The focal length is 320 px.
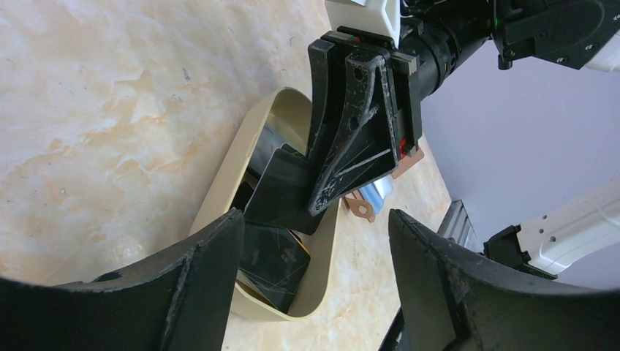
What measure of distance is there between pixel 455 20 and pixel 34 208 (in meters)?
0.286

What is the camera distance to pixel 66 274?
0.498 ft

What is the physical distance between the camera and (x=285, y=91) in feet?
0.899

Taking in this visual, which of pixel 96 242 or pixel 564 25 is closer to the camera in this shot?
pixel 96 242

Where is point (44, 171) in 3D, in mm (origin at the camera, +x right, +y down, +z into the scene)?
(-137, -2, 158)

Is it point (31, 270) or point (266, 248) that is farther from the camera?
point (266, 248)

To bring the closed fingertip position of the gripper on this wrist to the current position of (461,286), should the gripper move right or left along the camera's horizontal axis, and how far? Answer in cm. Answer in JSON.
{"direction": "right", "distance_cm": 3.5}

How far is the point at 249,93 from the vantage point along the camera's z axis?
0.302 m

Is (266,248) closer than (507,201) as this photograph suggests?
Yes

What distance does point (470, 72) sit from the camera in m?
0.726

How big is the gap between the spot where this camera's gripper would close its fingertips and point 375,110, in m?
0.088

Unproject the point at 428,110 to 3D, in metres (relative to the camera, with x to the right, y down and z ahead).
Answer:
(0.286, -0.163, 0.793)

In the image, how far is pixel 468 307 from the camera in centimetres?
7.2

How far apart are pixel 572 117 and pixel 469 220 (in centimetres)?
31.8

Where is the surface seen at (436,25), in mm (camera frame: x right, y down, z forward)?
(89, -110, 231)

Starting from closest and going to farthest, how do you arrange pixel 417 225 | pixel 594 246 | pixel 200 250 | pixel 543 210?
pixel 200 250 < pixel 417 225 < pixel 594 246 < pixel 543 210

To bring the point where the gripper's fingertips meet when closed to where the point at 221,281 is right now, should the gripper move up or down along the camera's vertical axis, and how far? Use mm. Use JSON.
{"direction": "down", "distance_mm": 19}

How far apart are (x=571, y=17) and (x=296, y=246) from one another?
0.246 metres

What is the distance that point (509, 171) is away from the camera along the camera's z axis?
738 mm

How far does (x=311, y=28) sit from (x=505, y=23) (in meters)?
0.296

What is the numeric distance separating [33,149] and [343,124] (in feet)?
0.555

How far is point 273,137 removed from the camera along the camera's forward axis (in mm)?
290

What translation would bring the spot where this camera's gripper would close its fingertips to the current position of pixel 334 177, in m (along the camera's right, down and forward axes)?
(0.014, -0.018, 0.073)

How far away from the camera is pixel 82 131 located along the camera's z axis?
178 millimetres

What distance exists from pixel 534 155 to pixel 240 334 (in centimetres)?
75.0

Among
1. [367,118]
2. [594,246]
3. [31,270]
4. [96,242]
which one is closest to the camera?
[31,270]

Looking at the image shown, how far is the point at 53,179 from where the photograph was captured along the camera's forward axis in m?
0.160
